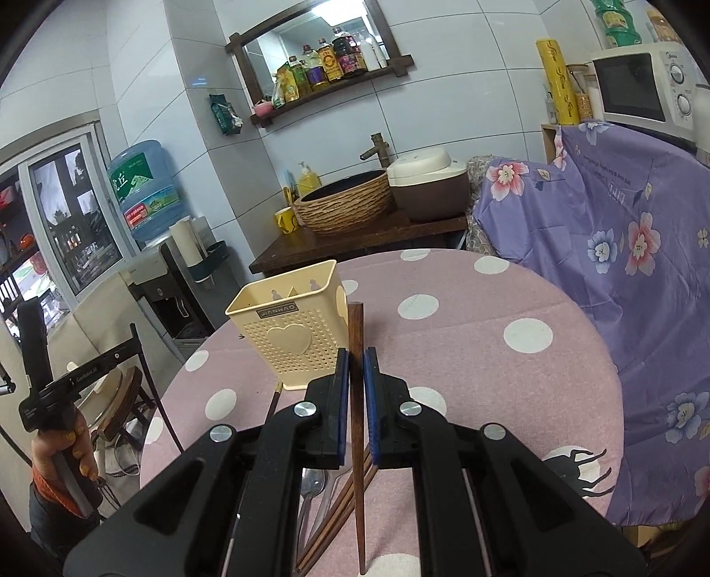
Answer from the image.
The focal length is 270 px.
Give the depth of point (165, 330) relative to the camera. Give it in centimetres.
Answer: 103.1 cm
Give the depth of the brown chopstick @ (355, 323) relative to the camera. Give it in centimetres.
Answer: 12.1 cm
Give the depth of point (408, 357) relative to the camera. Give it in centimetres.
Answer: 36.8 cm
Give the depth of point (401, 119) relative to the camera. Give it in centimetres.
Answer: 99.5 cm
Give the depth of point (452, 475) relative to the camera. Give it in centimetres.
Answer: 4.8 cm
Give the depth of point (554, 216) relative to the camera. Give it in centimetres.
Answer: 59.1 cm
